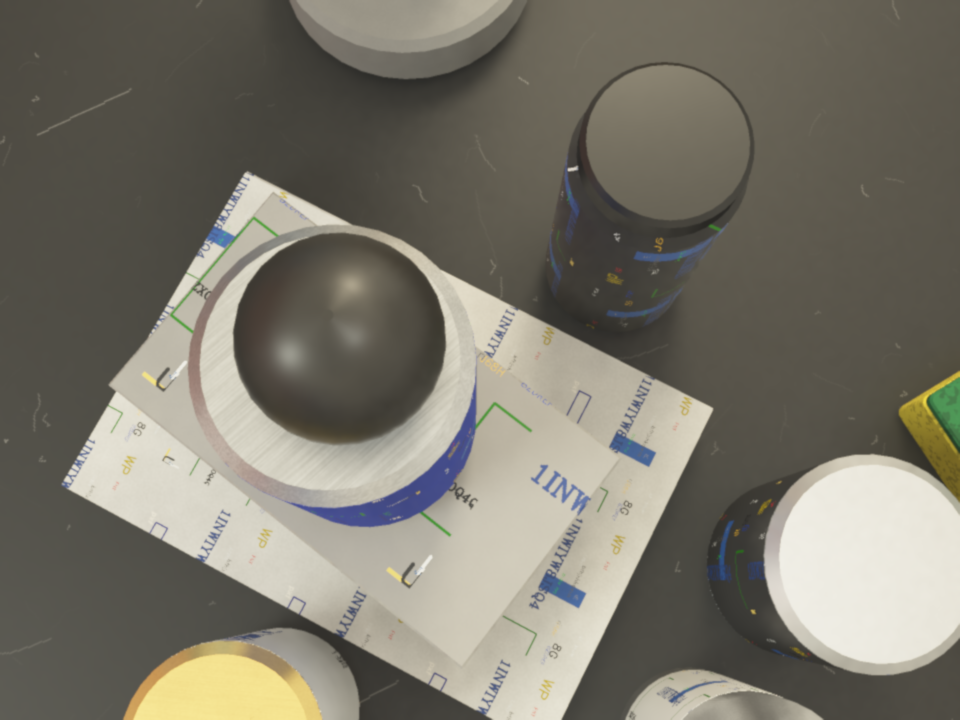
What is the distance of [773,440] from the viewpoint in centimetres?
51.3

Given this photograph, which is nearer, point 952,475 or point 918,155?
point 952,475

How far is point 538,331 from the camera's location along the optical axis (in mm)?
489

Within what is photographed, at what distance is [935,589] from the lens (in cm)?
39.4

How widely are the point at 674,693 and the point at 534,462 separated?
105 millimetres

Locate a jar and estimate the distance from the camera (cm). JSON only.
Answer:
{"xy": [646, 193], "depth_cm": 37.4}

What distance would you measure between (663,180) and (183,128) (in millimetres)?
260

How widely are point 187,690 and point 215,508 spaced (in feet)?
0.36

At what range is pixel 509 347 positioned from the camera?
48.8cm

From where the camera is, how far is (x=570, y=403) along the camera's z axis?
484mm

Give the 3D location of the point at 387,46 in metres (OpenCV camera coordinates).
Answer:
(-0.040, -0.137, 0.513)

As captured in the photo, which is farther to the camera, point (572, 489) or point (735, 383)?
point (735, 383)

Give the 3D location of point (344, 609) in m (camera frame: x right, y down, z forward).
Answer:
(-0.054, 0.099, 0.468)

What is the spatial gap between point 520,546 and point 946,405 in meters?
0.20

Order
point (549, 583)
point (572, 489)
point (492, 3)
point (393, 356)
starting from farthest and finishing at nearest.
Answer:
point (492, 3) → point (549, 583) → point (572, 489) → point (393, 356)

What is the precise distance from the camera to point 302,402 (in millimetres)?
254

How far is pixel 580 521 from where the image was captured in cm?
47.4

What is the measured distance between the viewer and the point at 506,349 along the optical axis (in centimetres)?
48.8
